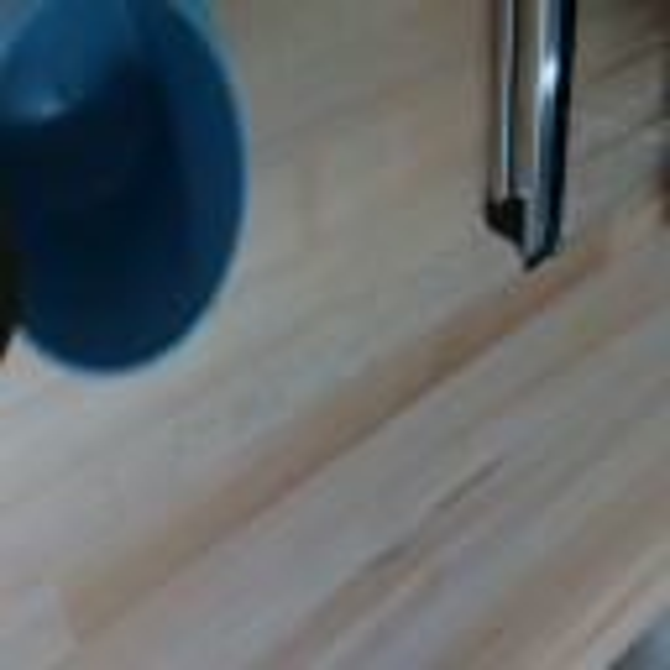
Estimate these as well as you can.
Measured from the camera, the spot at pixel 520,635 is 57 centimeters away.
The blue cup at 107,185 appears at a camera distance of 27 centimeters.
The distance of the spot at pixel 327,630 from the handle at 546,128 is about 27 centimeters.
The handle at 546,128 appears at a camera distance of 33 centimeters.
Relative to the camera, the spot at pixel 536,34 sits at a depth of 32 centimeters.
